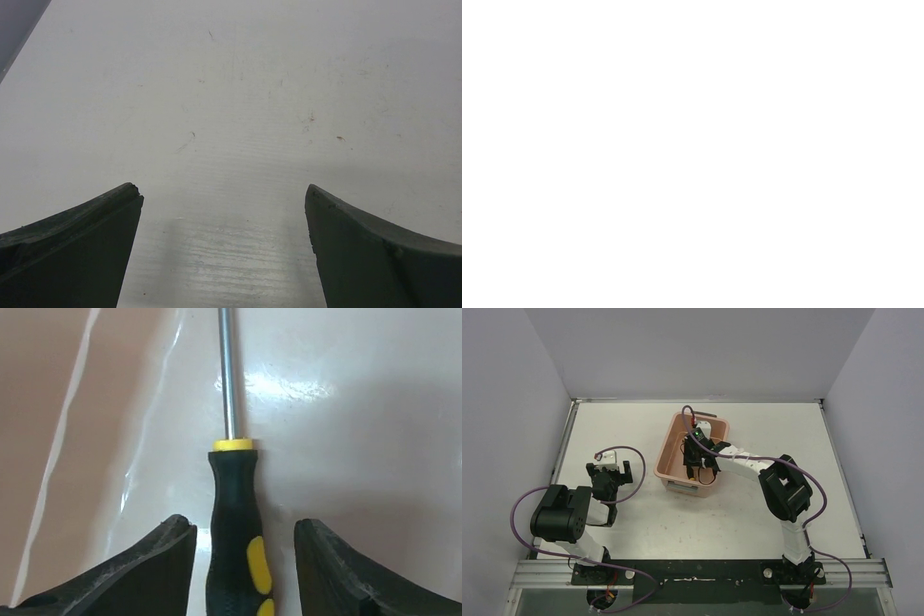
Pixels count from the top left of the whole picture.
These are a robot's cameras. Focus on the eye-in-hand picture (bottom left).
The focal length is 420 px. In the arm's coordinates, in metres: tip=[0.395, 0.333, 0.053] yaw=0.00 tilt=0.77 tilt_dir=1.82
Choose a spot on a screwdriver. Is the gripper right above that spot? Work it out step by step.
Screwdriver: pixel (236, 560)
Going straight down, the gripper lands at: (256, 509)
Gap right in the picture ≈ -0.006 m
Gap up in the picture ≈ -0.020 m
Picture right, in the arm's axes = (cos(yaw), sin(yaw)) = (cos(0.00), sin(0.00)) = (1.000, 0.000)
Picture up, in the arm's axes = (-sin(yaw), cos(yaw)) = (0.000, 1.000)
Move = gap right * picture right + gap up * picture up = -0.006 * (1.000, 0.000) + (-0.020) * (0.000, 1.000) = (-0.006, -0.020) m
Goal = tip + move = (0.395, 0.333) + (-0.006, -0.020) = (0.389, 0.313) m
Distance to move = sqrt((-0.006)^2 + (-0.020)^2) = 0.021 m
Lined up (within 0.02 m)? 0.021 >= 0.02, so no
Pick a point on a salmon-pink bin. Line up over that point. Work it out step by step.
Salmon-pink bin: pixel (422, 388)
Going straight down, the gripper lands at: (256, 509)
Gap right in the picture ≈ 0.065 m
Gap up in the picture ≈ 0.049 m
Picture right, in the arm's axes = (cos(yaw), sin(yaw)) = (cos(0.00), sin(0.00)) = (1.000, 0.000)
Picture up, in the arm's axes = (-sin(yaw), cos(yaw)) = (0.000, 1.000)
Move = gap right * picture right + gap up * picture up = 0.065 * (1.000, 0.000) + 0.049 * (0.000, 1.000) = (0.065, 0.049) m
Goal = tip + move = (0.395, 0.333) + (0.065, 0.049) = (0.460, 0.382) m
Distance to move = sqrt(0.065^2 + 0.049^2) = 0.081 m
Lined up before the move (within 0.02 m)? 0.081 >= 0.02, so no
